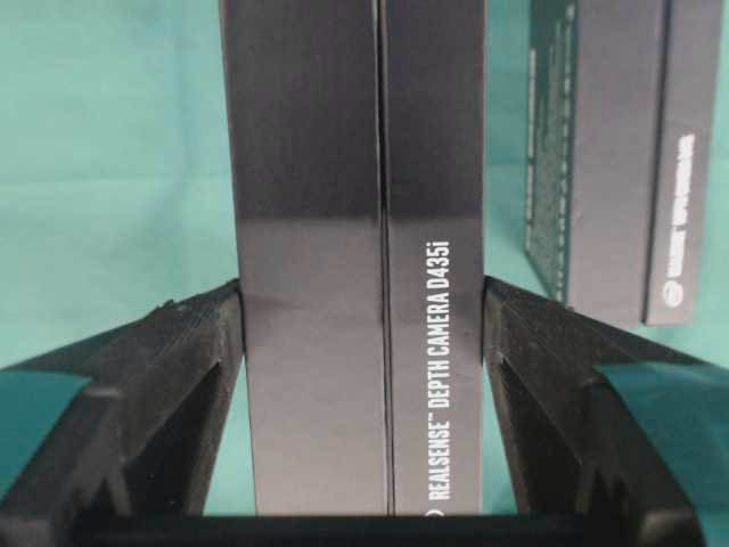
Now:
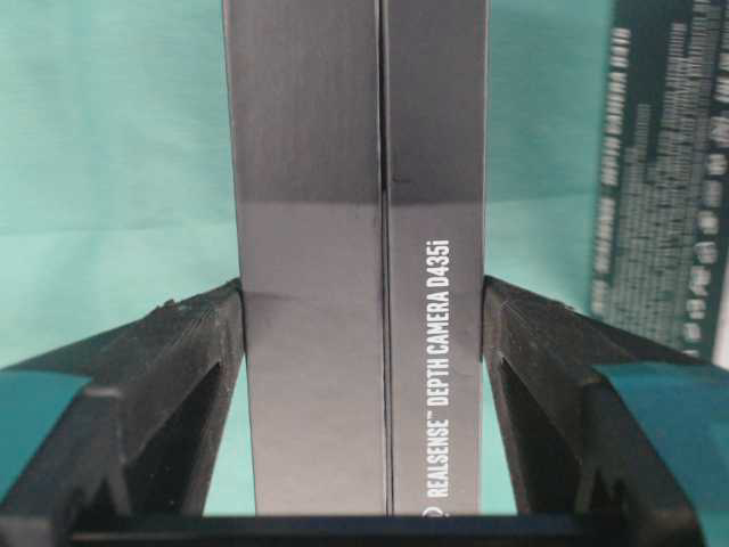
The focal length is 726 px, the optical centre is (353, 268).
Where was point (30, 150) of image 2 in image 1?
[137, 121]
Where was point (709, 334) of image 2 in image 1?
[565, 240]
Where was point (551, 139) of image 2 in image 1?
[490, 124]
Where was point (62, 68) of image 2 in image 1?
[162, 67]
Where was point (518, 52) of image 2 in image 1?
hidden
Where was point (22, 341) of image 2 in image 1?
[122, 254]
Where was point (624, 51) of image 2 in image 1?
[534, 63]
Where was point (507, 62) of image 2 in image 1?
hidden
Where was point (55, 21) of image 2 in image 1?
[159, 36]
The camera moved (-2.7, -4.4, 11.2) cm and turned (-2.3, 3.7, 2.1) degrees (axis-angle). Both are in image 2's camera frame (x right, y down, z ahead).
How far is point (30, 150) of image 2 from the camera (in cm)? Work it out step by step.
In image 1: (137, 121)
Lens distortion: small
Without the rotation = (137, 121) rotated by (2.3, -3.7, -2.1) degrees = (77, 96)
Parallax in y = 96 - 150 = -54 px
Pixels from centre = 96 - 268 = -172 px
Depth = (focal length * move down - pixels from centre * move ahead) / parallax = (726 * (-4.4) - (-172) * 11.2) / (-54) = (-3194.4 - (-1926.4)) / (-54) = -1268 / (-54) = 23.5 cm
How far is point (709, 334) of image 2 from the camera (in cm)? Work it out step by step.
In image 1: (565, 240)
Lens distortion: small
Without the rotation = (565, 240) rotated by (2.3, -3.7, -2.1) degrees = (514, 205)
Parallax in x = 514 - 709 = -195 px
Pixels from centre = 514 - 353 = 161 px
Depth = (focal length * move right - pixels from centre * move ahead) / parallax = (726 * (-2.7) - 161 * 11.2) / (-195) = (-1960.2 - 1803.2) / (-195) = -3763.4 / (-195) = 19.3 cm
